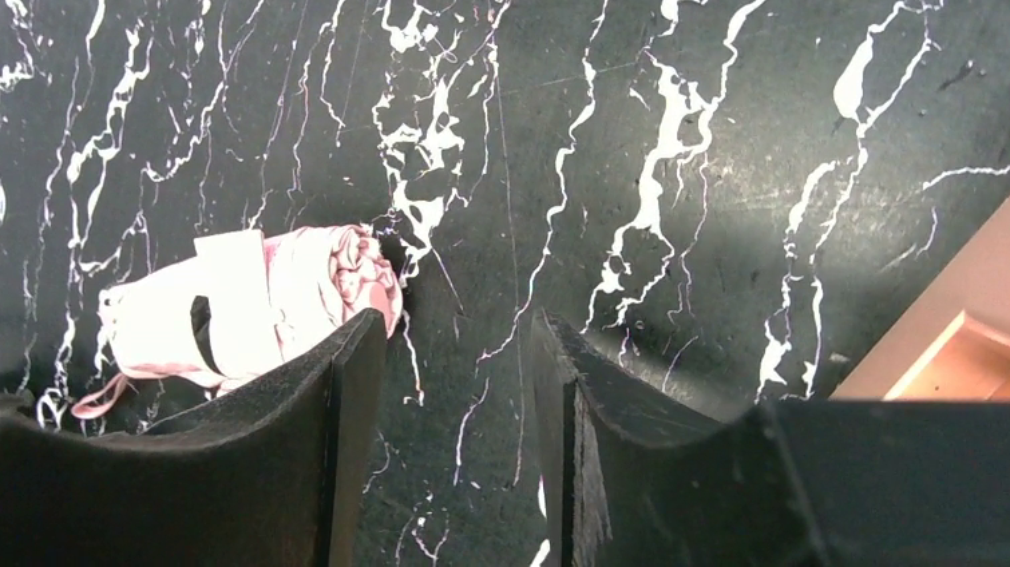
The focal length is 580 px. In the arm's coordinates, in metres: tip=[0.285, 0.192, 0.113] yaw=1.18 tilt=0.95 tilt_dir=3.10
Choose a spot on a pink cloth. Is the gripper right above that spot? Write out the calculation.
Pink cloth: pixel (332, 278)
Where the gripper would land: (568, 294)
Offset right in the image ≈ -0.080 m
Offset up in the image ≈ 0.007 m
Image right, in the arm's axes = (cos(yaw), sin(yaw)) = (cos(1.18), sin(1.18)) = (0.381, 0.925)
Image up, in the arm's axes = (-sin(yaw), cos(yaw)) = (-0.925, 0.381)
Move = offset right · image right + offset up · image up = -0.080 · (0.381, 0.925) + 0.007 · (-0.925, 0.381) = (-0.037, -0.071) m
Goal = tip + move = (0.285, 0.192) + (-0.037, -0.071) = (0.248, 0.121) m
Distance to move = √((-0.037)² + (-0.071)²) = 0.080 m
Lined up (within 0.02 m)? 0.080 ≥ 0.02, so no
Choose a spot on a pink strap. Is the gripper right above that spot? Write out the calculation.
Pink strap: pixel (84, 409)
Where the gripper would land: (568, 294)
Offset right in the image ≈ -0.323 m
Offset up in the image ≈ -0.083 m
Image right, in the arm's axes = (cos(yaw), sin(yaw)) = (cos(1.18), sin(1.18)) = (0.381, 0.925)
Image up, in the arm's axes = (-sin(yaw), cos(yaw)) = (-0.925, 0.381)
Move = offset right · image right + offset up · image up = -0.323 · (0.381, 0.925) + (-0.083) · (-0.925, 0.381) = (-0.046, -0.330) m
Goal = tip + move = (0.285, 0.192) + (-0.046, -0.330) = (0.239, -0.138) m
Distance to move = √((-0.046)² + (-0.330)²) = 0.333 m
Lined up (within 0.02 m)? 0.333 ≥ 0.02, so no
